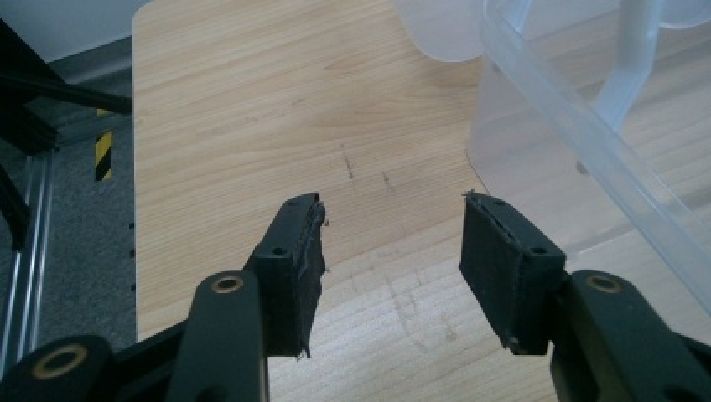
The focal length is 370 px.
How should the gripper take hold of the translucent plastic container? Gently, by its rim.
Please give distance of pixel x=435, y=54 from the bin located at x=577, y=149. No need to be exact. 167 millimeters
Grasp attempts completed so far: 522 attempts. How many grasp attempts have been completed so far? A total of 522 grasp attempts have been completed so far.
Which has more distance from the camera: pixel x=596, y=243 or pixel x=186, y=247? Pixel x=186, y=247
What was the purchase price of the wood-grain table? The price of the table cannot be determined from the photograph.
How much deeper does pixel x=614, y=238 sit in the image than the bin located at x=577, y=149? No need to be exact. 72 millimeters
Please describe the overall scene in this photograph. Two dark gripper fingers reach in from the bottom of the view over a light wood-grain table. A translucent plastic container rests on the right side of the table. On the left, beyond the table's edge, a grey floor and some dark framework are visible.
